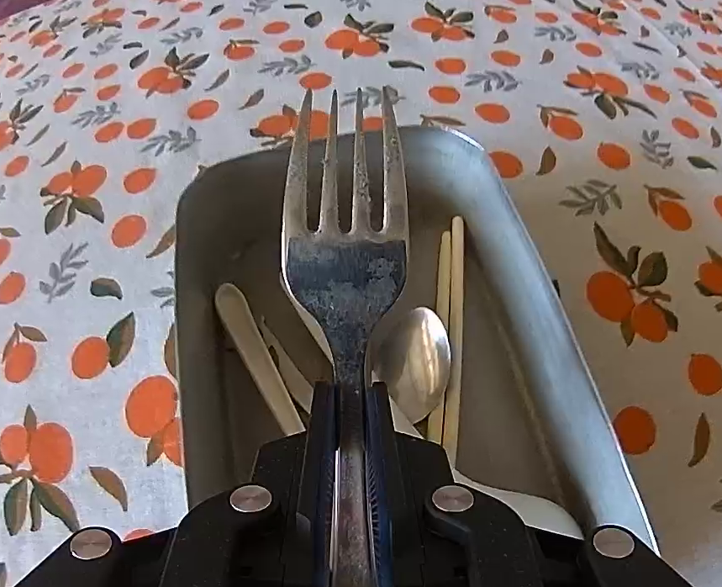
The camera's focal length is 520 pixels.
Of the two, the surface at (113, 86) and the surface at (570, 464), which one is farther back?
surface at (113, 86)
What distance separates the surface at (554, 280) from the camera, in centimetres? Digits only.
22.5
In three-dimensional space, how far apart are the surface at (554, 280) and the surface at (423, 572), in centimetres? Digits only.
18.0
